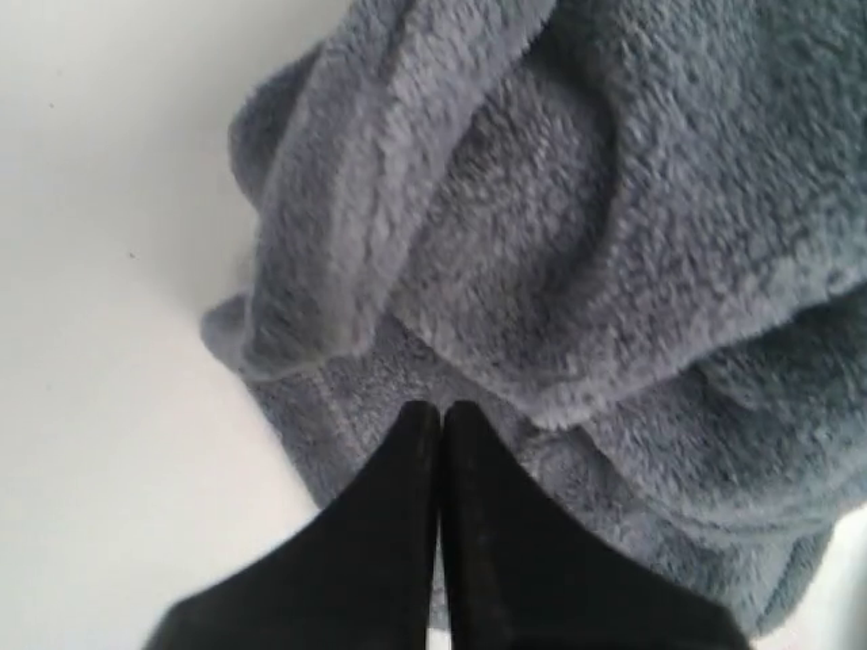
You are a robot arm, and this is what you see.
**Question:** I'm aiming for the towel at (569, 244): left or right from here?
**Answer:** right

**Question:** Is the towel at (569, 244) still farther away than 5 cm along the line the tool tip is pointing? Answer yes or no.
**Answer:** No

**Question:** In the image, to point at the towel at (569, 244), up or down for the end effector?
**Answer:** It's up.

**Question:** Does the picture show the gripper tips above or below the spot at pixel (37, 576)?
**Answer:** In the picture, the gripper tips are above the spot at pixel (37, 576).

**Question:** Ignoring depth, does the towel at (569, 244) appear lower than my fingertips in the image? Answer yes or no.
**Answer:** No.

